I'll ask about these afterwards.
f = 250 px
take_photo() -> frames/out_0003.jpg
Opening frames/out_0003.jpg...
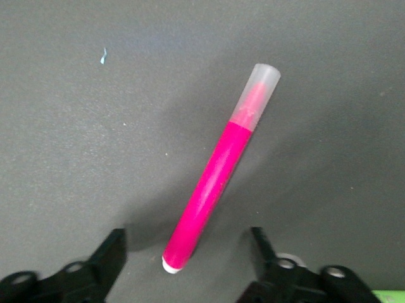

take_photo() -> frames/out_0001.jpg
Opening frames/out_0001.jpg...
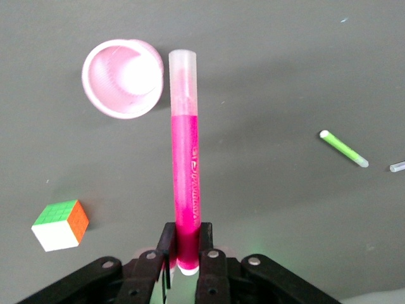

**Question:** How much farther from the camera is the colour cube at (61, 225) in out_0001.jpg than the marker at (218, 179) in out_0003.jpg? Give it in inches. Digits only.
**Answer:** 11.0

